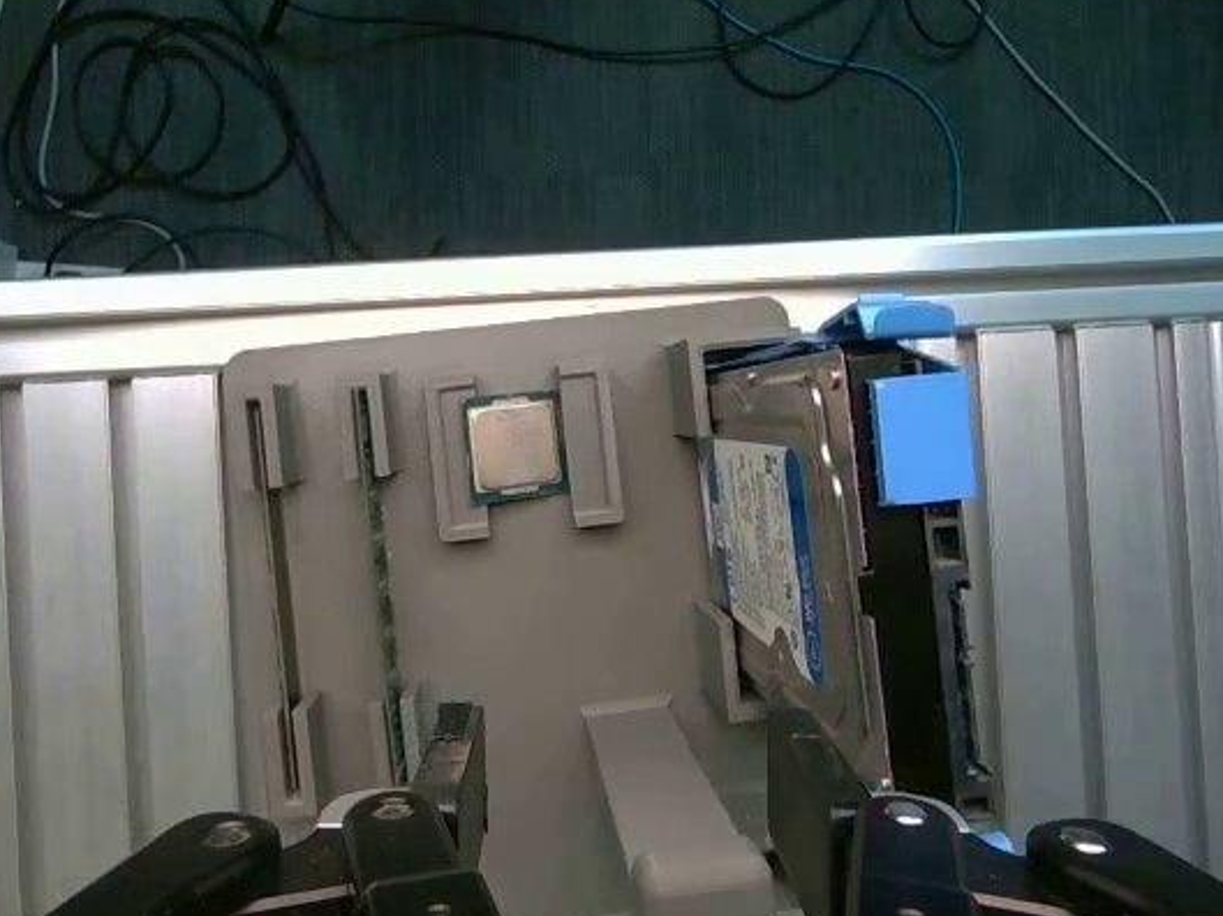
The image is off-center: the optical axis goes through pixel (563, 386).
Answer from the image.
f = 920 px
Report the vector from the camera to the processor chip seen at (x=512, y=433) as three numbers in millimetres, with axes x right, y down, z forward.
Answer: (-18, 16, 325)
